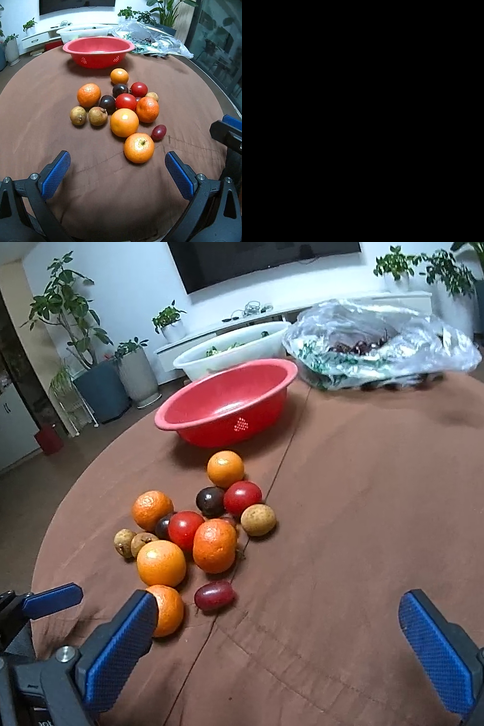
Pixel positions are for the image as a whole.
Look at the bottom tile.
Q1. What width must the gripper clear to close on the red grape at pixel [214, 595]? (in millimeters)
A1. 20 mm

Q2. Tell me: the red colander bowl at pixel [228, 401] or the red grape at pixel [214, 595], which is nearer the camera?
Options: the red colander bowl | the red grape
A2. the red grape

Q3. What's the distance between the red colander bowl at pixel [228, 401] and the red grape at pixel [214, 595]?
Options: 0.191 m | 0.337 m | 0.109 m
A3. 0.337 m

